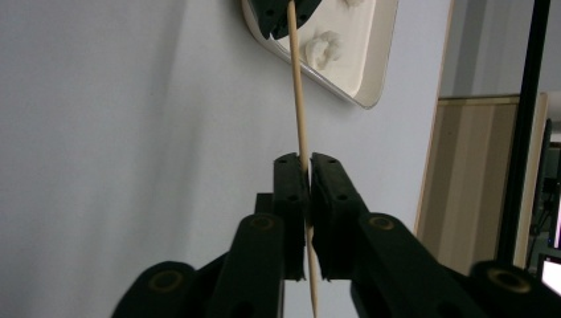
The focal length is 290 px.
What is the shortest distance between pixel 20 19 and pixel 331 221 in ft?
0.353

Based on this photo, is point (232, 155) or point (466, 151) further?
point (466, 151)

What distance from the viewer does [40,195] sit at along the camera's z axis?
93 millimetres

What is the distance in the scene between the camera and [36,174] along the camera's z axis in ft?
0.301

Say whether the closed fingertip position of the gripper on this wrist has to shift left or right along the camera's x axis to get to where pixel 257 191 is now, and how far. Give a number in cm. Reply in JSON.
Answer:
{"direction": "left", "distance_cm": 2.2}

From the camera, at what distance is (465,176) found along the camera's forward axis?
4.032 ft

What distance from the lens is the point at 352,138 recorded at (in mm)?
247

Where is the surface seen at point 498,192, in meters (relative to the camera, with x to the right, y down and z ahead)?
(0.874, 0.137, 1.143)

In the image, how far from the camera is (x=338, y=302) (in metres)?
0.257

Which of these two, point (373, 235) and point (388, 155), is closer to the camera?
point (373, 235)

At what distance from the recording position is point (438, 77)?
0.424 m

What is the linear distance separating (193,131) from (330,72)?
11.6cm

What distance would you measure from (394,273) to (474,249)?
140.8cm

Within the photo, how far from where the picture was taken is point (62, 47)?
9.4cm

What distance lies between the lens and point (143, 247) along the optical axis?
12.0 centimetres

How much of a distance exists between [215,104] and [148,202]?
5.4 centimetres

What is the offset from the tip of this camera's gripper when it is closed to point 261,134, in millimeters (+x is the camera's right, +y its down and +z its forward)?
(-20, -20, 53)

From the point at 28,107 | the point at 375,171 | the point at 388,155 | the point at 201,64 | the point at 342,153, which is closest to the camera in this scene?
the point at 28,107

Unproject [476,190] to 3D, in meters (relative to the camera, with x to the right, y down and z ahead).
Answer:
(0.824, 0.131, 1.194)

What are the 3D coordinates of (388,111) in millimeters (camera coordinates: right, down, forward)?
(112, -48, 297)

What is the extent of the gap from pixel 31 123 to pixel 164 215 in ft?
0.191

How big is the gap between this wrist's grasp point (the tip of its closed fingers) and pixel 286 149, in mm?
73

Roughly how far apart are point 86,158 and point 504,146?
4.698ft

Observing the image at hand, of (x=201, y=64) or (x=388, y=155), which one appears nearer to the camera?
(x=201, y=64)

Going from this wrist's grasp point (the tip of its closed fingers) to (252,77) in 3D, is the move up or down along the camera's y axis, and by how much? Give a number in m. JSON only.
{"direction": "up", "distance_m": 0.051}

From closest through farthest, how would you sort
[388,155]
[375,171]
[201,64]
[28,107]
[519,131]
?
[28,107]
[201,64]
[375,171]
[388,155]
[519,131]

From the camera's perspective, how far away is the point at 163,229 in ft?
0.414
